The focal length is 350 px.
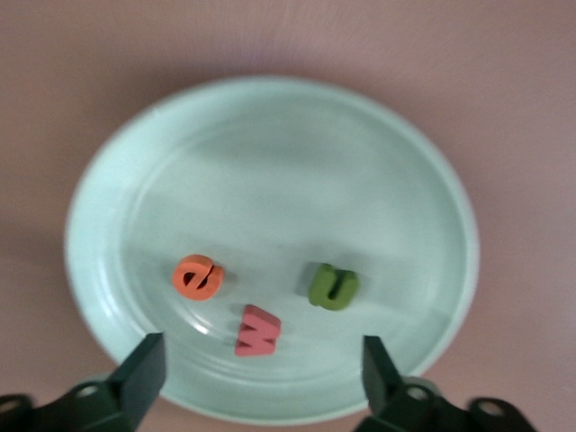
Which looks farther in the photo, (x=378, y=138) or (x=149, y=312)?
(x=149, y=312)

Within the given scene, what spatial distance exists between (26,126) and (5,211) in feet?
0.17

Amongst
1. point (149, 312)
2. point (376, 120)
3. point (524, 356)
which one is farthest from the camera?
point (524, 356)

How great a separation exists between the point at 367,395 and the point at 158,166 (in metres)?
0.14

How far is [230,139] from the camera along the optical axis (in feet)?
0.54

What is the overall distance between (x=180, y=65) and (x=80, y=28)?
44mm

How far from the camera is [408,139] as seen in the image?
145 millimetres

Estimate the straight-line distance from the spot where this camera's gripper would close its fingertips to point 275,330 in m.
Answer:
0.04

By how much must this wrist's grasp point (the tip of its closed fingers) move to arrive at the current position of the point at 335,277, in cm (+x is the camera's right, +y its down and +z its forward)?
(3.5, -2.7, 2.7)

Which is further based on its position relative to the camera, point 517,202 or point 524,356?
point 524,356

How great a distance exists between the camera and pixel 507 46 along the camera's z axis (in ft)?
0.49

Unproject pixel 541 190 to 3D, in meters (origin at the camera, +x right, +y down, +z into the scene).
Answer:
(0.129, -0.014, 0.178)

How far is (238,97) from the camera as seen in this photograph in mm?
141

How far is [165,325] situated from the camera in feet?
0.67

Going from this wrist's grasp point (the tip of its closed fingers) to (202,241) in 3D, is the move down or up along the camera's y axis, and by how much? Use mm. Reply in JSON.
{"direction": "up", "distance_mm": 47}

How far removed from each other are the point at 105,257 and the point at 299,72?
0.433 feet

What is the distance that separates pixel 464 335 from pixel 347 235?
0.348 feet

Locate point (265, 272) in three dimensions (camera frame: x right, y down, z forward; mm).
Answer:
(-14, 31, 196)

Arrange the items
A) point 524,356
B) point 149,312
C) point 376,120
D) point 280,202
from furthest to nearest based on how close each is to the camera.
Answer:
1. point 524,356
2. point 149,312
3. point 280,202
4. point 376,120

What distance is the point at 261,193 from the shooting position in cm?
17.6

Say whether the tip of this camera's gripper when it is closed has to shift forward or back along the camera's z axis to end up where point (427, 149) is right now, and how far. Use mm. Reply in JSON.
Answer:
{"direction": "back", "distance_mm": 21}

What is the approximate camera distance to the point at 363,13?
147 millimetres

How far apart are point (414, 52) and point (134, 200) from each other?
0.15 m

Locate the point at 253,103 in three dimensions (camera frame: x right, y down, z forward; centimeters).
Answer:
(-1.6, -4.8, 14.7)

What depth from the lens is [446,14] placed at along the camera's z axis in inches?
5.76

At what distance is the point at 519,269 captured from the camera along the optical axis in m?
0.20

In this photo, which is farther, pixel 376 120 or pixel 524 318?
pixel 524 318
